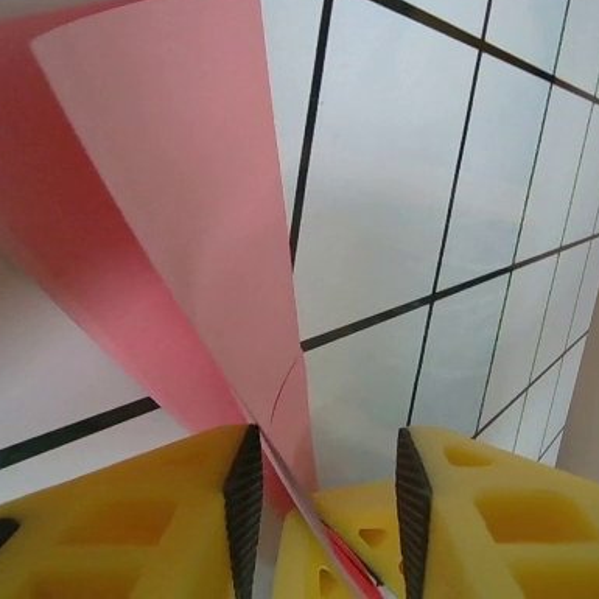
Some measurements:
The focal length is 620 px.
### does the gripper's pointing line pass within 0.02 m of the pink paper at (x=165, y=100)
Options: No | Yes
No

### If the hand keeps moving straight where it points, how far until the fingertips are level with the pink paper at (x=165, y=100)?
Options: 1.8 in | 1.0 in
1.8 in

